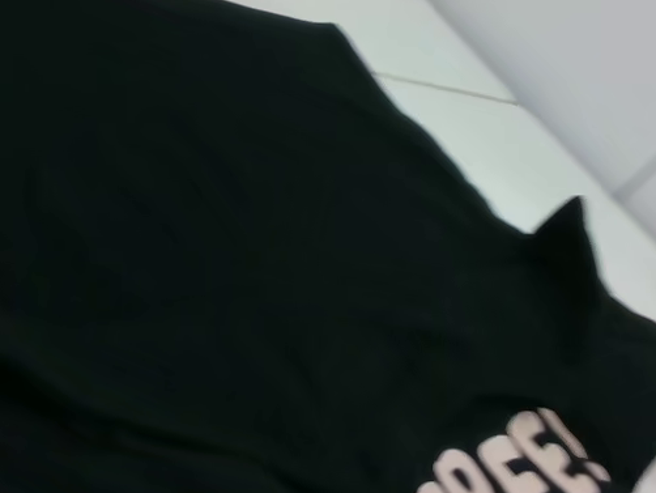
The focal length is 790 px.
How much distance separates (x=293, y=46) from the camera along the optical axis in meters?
0.602

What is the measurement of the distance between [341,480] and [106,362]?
0.104 meters

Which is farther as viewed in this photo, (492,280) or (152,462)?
(492,280)

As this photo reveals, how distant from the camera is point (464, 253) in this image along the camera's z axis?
1.729 ft

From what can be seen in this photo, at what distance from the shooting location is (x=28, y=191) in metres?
0.326

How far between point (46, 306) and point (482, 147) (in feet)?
1.782

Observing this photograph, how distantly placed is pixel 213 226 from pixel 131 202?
0.042 meters

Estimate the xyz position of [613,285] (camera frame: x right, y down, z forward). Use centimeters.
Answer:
(25.2, 3.5, 70.2)

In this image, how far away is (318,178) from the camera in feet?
1.584

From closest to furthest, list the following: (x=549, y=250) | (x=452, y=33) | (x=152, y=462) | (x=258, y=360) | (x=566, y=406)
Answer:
1. (x=152, y=462)
2. (x=258, y=360)
3. (x=566, y=406)
4. (x=549, y=250)
5. (x=452, y=33)

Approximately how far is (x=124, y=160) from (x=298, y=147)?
0.143 m

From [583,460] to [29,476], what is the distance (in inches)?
12.17

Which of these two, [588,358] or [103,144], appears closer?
[103,144]

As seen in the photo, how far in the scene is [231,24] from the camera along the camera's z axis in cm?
56.6

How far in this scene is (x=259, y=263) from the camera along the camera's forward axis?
1.268 ft

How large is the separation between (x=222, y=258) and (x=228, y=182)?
0.193 ft

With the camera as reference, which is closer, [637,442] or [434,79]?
[637,442]

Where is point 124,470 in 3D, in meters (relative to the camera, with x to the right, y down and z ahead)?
(-0.065, 0.072, 0.260)

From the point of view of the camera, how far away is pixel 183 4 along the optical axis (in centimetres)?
54.2

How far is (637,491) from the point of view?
18.37 inches

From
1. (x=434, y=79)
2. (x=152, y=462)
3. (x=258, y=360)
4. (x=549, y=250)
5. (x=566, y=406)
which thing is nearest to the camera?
(x=152, y=462)

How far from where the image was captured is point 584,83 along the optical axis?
92.6cm

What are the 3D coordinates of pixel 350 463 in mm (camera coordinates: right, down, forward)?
(9, 90, 331)
